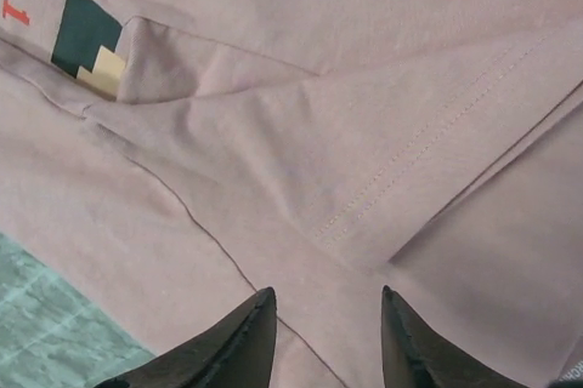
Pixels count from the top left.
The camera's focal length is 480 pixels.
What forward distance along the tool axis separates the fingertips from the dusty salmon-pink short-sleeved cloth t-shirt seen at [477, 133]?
2.4 inches

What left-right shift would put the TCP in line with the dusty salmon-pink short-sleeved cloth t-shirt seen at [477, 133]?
2.1 inches right

